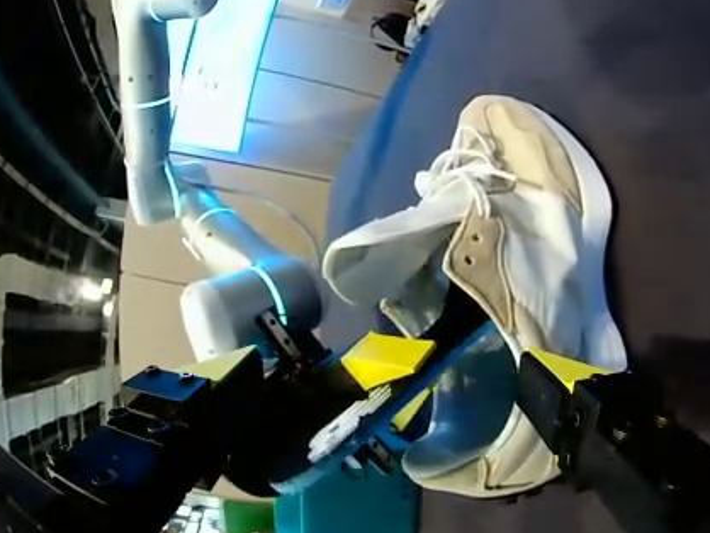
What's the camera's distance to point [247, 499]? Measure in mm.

About 2162 mm.

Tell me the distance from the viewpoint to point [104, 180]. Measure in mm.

About 5084 mm.

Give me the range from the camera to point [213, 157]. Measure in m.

About 2.090 m.

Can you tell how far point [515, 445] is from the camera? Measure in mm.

About 139 mm.

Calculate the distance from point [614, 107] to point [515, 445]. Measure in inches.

About 8.5 in.

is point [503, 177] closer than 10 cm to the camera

No.

